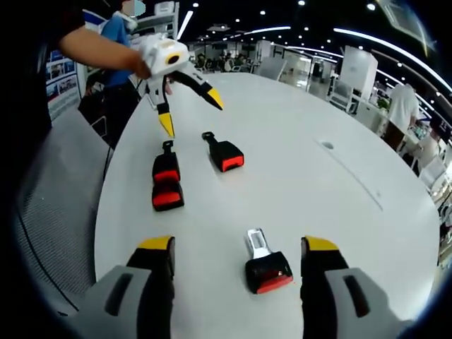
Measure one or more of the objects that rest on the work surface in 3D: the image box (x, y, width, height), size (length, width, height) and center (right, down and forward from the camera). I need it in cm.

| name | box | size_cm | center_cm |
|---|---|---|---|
| black seat belt buckle | [245, 228, 48, 66] | [8.7, 4.8, 2.8] | [3.9, 10.8, 15.3] |
| black seat belt buckle | [152, 180, 32, 31] | [4.8, 4.7, 3.0] | [-9.1, 4.0, 22.5] |

